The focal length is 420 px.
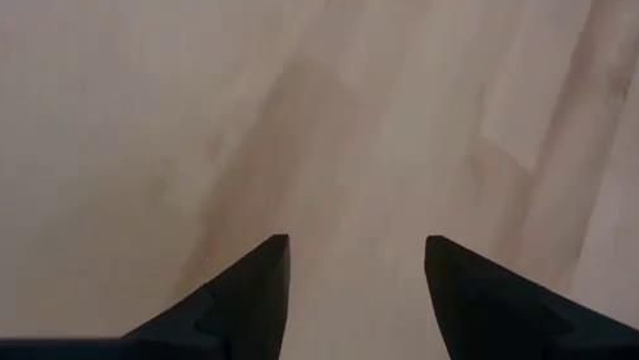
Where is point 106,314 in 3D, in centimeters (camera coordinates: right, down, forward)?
(-6.9, 4.4, 13.4)

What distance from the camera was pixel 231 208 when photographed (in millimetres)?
151

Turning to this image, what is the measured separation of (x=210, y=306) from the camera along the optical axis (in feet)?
0.22

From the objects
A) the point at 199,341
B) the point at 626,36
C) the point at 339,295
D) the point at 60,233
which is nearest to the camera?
the point at 199,341

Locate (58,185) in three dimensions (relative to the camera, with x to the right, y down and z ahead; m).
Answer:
(-0.082, 0.002, 0.131)

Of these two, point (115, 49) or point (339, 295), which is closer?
point (115, 49)

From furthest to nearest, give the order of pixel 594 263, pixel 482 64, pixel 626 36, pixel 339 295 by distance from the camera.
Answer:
pixel 626 36, pixel 594 263, pixel 482 64, pixel 339 295

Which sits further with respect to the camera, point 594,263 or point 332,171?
point 594,263

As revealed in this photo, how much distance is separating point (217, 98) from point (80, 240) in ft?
0.21

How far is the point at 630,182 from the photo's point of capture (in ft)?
0.80

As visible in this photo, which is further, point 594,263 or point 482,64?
point 594,263

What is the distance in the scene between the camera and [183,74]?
5.80 inches

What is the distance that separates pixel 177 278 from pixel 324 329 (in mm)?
60

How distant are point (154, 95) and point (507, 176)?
16.4cm

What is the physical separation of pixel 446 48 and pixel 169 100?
0.13 metres

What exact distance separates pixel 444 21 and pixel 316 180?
0.328 ft

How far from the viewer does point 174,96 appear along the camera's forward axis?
0.479 ft

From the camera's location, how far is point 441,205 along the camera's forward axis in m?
0.19

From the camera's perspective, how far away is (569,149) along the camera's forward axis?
0.730 feet

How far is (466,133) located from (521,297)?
0.14 m

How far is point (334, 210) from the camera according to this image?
0.17m

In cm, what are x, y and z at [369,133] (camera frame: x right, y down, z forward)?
(2.1, -1.9, 17.5)

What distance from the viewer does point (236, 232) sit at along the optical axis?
152 millimetres
